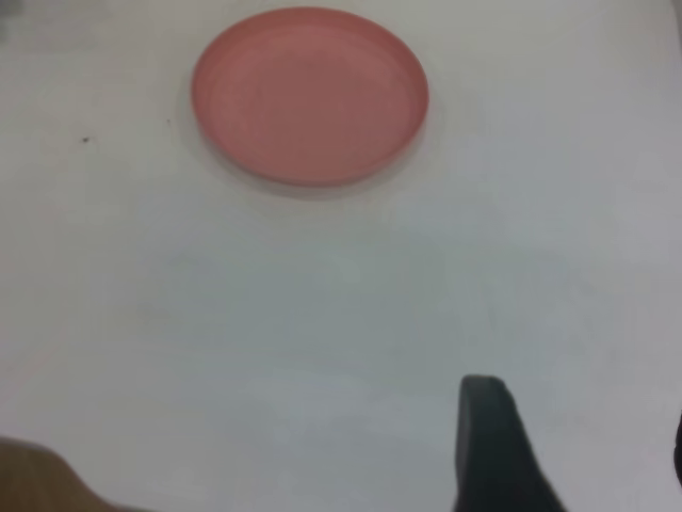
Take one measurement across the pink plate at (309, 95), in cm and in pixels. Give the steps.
True size ≈ 20.2 cm
Opposite edges: (193, 96), (427, 96)
Size in the image = 427 - 193 = 234 px
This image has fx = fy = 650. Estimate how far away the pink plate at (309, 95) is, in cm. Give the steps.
Distance from the camera = focal length * true size / size in the image = 650 * 20.2 / 234 = 56.1 cm
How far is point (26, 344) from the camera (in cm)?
44.6
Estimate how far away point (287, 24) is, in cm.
60.8
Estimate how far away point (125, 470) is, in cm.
40.7
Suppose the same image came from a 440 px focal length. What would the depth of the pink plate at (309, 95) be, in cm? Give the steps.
Distance from the camera = focal length * true size / size in the image = 440 * 20.2 / 234 = 38.0 cm
